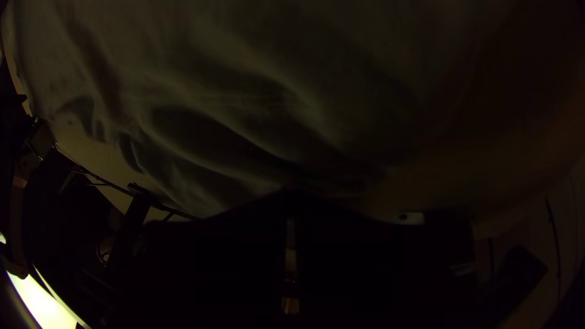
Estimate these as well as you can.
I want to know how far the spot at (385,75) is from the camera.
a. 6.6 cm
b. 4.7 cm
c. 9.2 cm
a.

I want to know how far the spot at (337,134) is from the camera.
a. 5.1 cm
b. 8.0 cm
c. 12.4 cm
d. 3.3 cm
b.

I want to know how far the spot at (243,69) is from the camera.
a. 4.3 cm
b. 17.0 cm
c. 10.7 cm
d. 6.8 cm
d.

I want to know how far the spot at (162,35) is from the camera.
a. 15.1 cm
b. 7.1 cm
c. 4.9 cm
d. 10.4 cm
b.

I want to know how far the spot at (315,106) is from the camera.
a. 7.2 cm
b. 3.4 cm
a.

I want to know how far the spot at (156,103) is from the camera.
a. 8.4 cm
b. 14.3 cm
a.

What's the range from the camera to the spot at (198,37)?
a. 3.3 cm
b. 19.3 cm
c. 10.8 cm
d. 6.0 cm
d.

